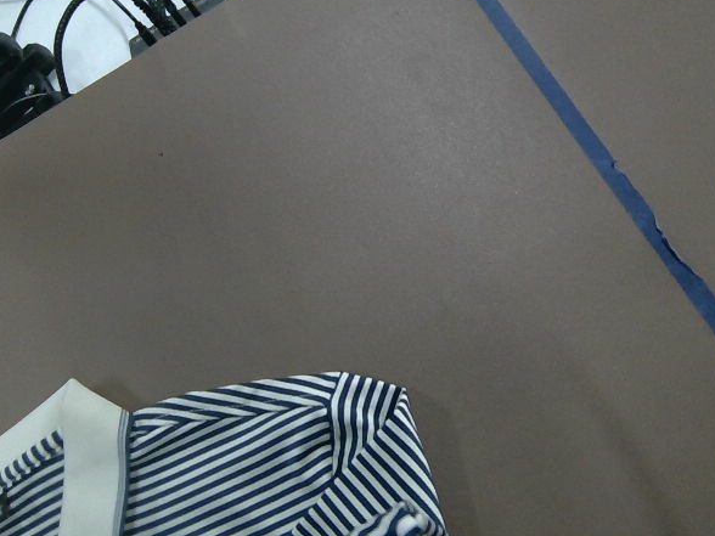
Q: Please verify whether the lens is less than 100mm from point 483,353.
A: no
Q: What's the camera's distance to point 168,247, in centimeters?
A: 33.3cm
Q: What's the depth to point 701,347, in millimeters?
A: 257mm
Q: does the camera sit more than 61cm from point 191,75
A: no
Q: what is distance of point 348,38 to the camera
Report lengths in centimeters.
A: 34.3cm
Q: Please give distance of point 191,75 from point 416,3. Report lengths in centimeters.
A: 14.8cm
